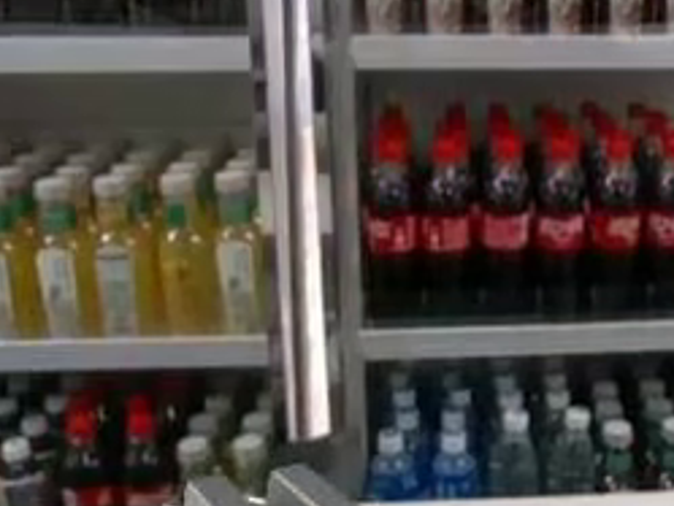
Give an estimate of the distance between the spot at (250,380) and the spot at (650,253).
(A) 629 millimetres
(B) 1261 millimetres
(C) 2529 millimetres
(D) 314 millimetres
(A) 629 millimetres
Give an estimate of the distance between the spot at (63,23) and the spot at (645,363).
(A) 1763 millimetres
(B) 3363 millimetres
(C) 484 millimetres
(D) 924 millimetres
(D) 924 millimetres
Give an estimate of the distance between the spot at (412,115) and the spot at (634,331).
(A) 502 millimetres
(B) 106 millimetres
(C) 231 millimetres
(A) 502 millimetres
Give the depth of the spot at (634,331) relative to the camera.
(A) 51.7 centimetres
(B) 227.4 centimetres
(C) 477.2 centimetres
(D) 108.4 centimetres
(D) 108.4 centimetres
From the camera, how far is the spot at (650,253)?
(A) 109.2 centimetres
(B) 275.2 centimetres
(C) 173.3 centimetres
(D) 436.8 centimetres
(A) 109.2 centimetres
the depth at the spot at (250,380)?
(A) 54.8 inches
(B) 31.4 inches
(A) 54.8 inches
